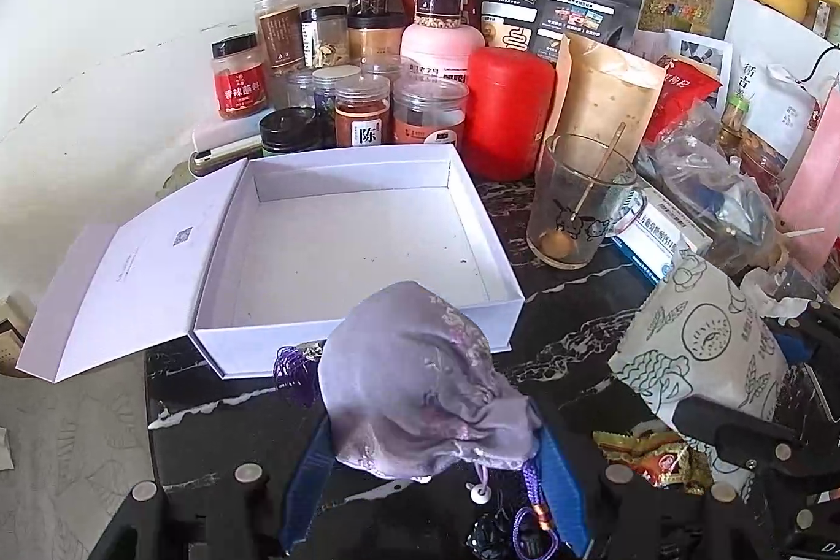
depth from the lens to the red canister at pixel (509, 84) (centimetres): 35.5
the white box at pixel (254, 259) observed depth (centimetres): 32.9
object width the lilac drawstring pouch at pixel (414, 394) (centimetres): 5.2
